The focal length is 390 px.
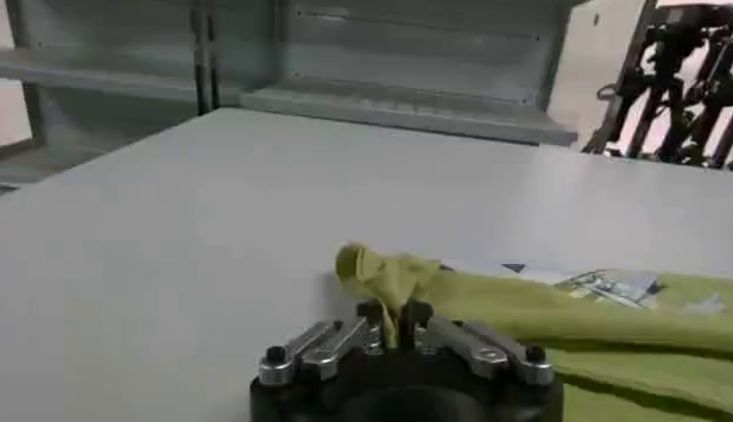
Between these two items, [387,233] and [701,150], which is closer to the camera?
[387,233]

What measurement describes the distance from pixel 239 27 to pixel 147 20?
0.577m

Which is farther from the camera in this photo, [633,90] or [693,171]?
[633,90]

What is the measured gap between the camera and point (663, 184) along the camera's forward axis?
0.497 metres

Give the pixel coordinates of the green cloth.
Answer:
[386, 278]

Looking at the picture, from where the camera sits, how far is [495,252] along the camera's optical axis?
29.9cm

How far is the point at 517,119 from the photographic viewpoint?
110.5 cm

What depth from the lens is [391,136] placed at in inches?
22.96

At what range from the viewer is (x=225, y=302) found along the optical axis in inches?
8.67

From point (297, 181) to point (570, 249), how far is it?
0.255 m

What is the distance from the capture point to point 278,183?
15.06 inches

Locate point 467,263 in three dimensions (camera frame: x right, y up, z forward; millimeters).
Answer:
(72, -37, 277)

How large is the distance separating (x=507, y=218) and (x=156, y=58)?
1.501 meters

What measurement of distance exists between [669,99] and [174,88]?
4.419ft

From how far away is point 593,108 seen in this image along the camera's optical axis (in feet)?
4.230

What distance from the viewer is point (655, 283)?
264 millimetres

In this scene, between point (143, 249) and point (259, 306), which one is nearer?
point (259, 306)

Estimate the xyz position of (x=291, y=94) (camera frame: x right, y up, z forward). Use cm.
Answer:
(-21.5, 33.5, 113.6)
